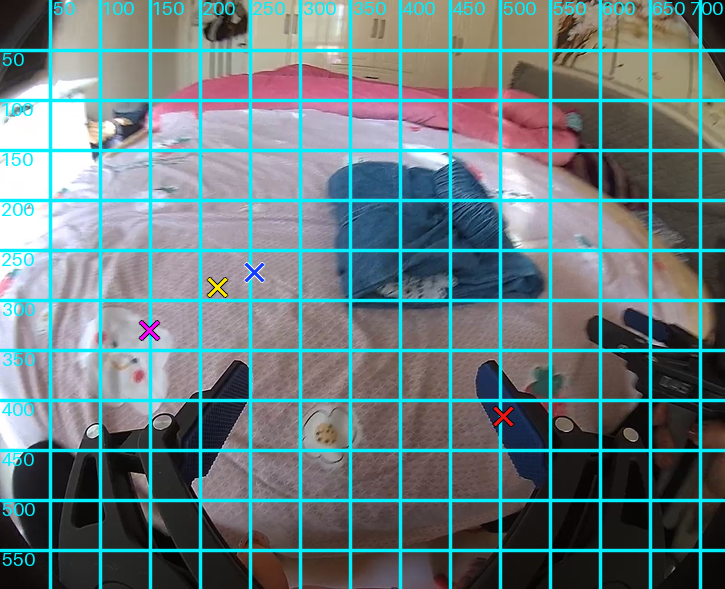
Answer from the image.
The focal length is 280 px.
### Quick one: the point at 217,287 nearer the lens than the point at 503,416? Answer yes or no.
no

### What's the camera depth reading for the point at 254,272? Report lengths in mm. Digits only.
207

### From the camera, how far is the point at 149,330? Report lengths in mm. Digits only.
155

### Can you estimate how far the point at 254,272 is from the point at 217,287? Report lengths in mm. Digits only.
32

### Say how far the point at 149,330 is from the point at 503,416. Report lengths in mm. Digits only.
214

